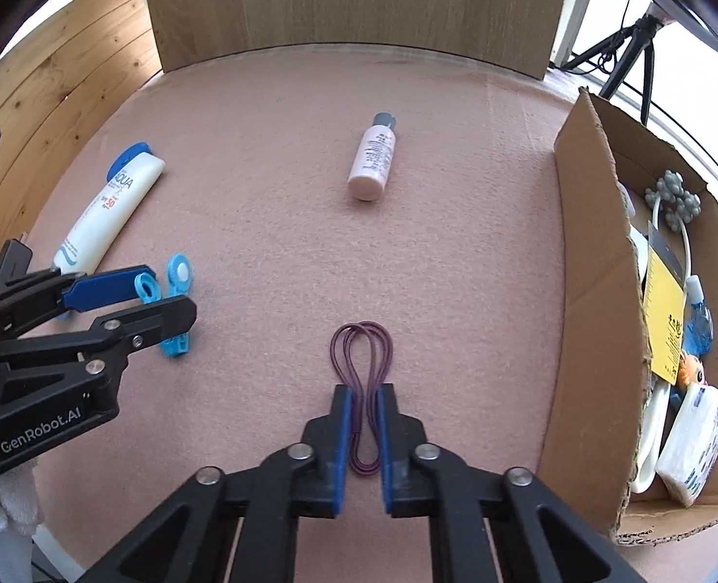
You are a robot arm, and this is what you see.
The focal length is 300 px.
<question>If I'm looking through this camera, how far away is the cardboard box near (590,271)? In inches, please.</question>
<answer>It's about 4.3 inches away.</answer>
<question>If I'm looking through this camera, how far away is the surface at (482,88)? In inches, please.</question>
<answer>It's about 8.7 inches away.</answer>
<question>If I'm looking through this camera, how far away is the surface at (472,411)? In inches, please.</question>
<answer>It's about 4.7 inches away.</answer>
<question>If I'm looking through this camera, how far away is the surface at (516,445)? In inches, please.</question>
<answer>It's about 4.4 inches away.</answer>
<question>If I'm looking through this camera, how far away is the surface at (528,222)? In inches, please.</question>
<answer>It's about 6.2 inches away.</answer>
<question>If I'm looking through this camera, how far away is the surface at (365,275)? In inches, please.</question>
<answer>It's about 5.8 inches away.</answer>
